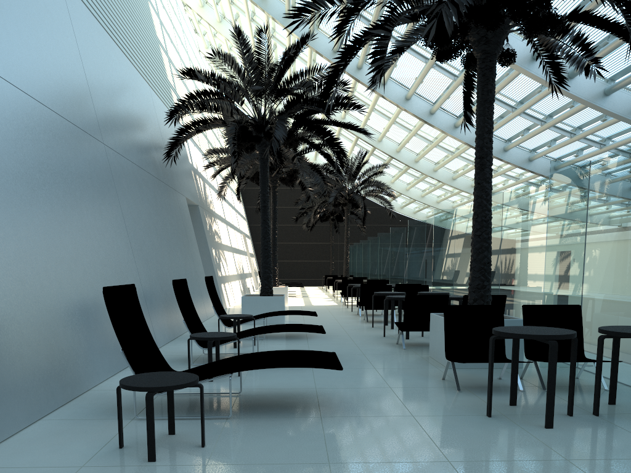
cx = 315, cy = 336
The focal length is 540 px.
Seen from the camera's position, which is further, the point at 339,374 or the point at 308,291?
the point at 308,291

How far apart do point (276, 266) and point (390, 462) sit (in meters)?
15.5

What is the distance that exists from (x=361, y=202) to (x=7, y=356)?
21.1 m

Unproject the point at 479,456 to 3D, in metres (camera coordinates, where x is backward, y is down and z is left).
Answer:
(-3.77, 0.84, -1.15)

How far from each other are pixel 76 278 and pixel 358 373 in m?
3.50

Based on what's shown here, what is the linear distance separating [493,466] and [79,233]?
5426 millimetres

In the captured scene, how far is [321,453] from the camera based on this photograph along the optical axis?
3822 mm

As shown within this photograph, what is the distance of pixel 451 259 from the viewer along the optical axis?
12518 millimetres

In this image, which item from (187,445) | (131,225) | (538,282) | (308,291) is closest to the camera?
(187,445)

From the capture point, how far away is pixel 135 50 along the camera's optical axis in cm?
1233

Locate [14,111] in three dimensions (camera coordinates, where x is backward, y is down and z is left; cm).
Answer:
(-551, -231, 309)

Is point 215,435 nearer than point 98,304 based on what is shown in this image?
Yes

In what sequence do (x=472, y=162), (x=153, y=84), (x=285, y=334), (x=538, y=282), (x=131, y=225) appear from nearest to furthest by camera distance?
(x=538, y=282) → (x=131, y=225) → (x=285, y=334) → (x=153, y=84) → (x=472, y=162)

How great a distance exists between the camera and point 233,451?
12.7ft

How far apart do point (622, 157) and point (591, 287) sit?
5.13 feet

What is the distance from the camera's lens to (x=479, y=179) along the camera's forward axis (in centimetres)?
724

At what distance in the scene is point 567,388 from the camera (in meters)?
5.86

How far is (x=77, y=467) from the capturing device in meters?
3.56

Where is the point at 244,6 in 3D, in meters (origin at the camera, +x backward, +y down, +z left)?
(-19.54, -12.01, 2.59)

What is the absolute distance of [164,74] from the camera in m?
15.7

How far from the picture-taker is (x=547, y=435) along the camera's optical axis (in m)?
4.24

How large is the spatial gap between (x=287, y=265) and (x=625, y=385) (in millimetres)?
32274
